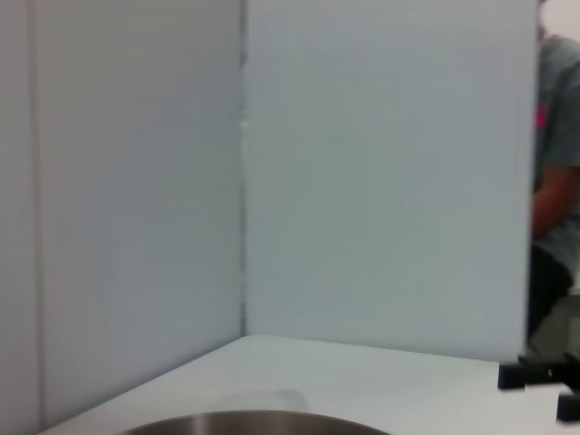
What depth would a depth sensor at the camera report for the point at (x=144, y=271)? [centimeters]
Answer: 76.7 centimetres
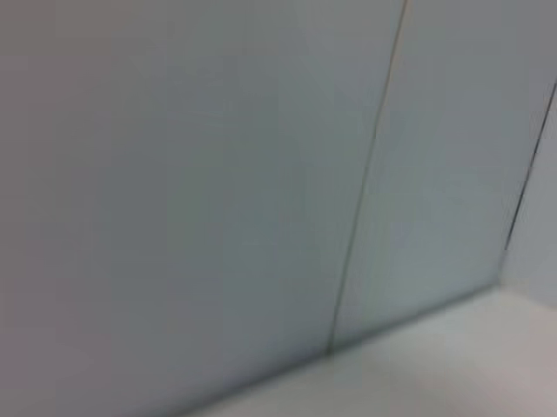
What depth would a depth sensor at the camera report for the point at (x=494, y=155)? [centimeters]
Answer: 68.8 centimetres
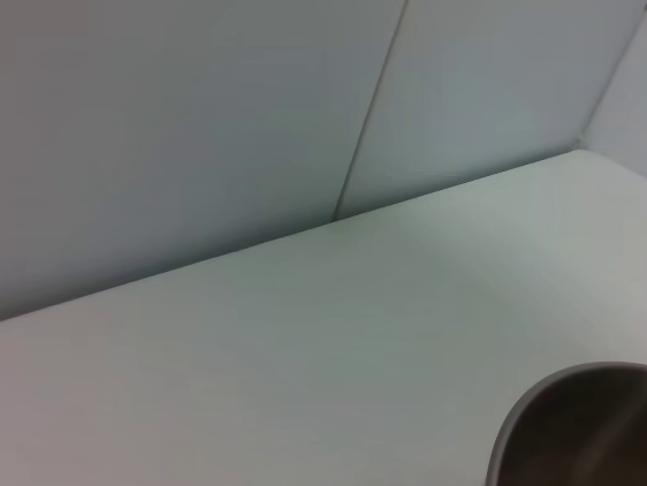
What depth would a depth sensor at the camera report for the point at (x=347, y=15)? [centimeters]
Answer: 41.5 centimetres
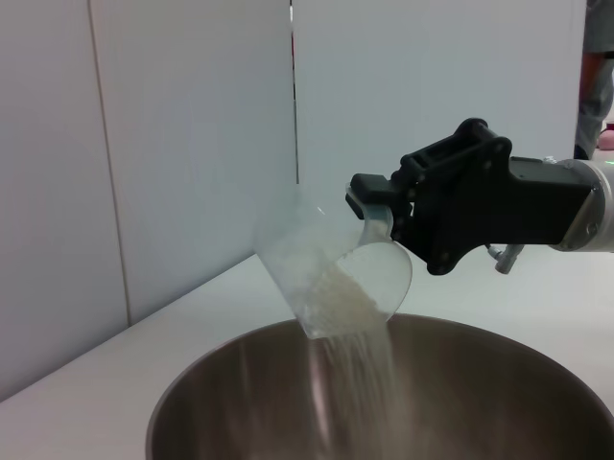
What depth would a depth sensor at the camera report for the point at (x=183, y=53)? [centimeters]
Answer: 65.0 centimetres
